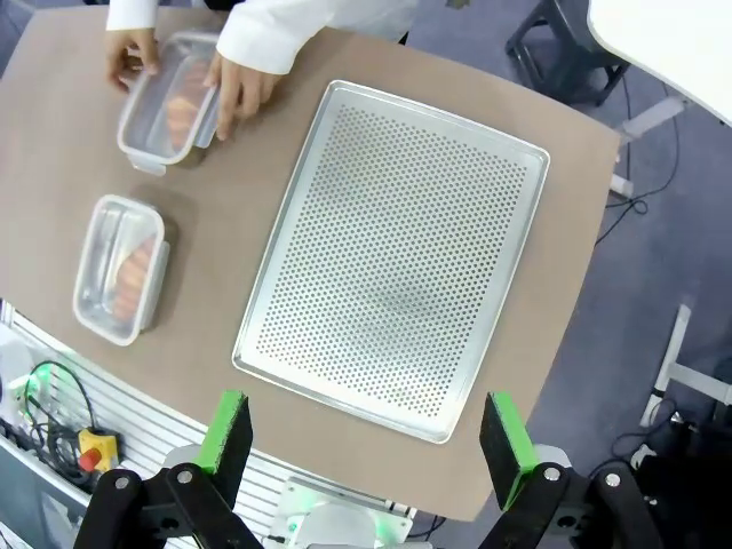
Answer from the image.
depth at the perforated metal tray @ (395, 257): 51.9cm
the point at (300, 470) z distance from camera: 68.8cm
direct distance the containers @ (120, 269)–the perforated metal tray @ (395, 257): 38.1cm
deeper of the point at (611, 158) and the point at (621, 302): the point at (621, 302)
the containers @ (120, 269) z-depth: 51.1cm
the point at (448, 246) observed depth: 51.3cm
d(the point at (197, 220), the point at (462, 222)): 35.8cm
